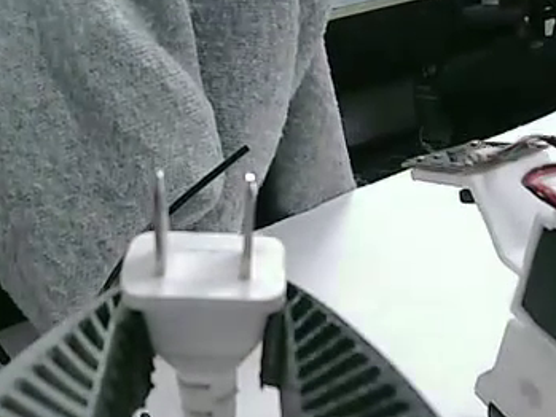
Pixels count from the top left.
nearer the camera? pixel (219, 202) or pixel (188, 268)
pixel (188, 268)
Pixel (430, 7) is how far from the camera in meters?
2.127
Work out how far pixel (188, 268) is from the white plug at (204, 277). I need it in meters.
0.004
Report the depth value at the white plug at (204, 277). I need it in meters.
0.116
